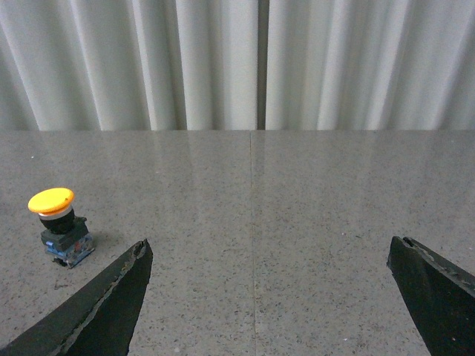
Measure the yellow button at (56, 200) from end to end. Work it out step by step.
Actual span ≈ 3.6 cm
Opposite edges: (30, 200), (72, 200)
Span in the image = 72 - 30 = 42 px
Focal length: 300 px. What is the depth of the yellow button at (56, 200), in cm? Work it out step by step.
Depth = focal length * actual span / span in the image = 300 * 3.6 / 42 = 25.7 cm
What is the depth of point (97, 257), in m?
0.318
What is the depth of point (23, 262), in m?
0.309
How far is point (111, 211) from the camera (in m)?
0.391
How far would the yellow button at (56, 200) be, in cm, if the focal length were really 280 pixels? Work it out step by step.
Depth = focal length * actual span / span in the image = 280 * 3.6 / 42 = 24.0 cm
